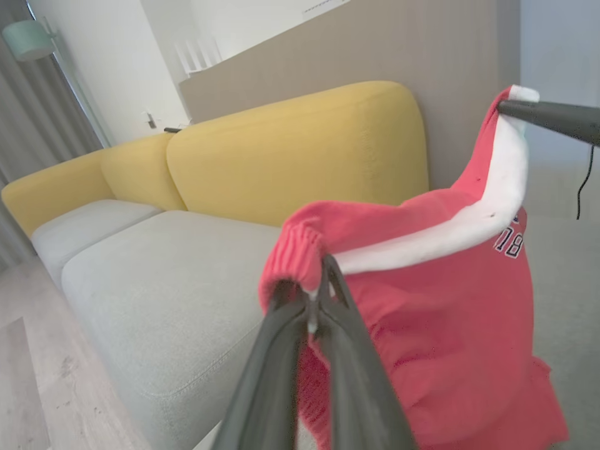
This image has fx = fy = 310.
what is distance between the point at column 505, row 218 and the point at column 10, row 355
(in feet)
6.5 feet
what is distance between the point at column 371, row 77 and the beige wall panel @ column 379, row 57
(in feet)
0.2 feet
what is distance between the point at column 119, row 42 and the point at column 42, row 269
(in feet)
5.7 feet
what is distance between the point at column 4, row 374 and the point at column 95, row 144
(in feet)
7.8 feet
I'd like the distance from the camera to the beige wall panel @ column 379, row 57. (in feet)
2.9 feet
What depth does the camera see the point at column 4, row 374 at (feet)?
4.0 feet
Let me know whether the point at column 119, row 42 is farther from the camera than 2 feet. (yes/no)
yes
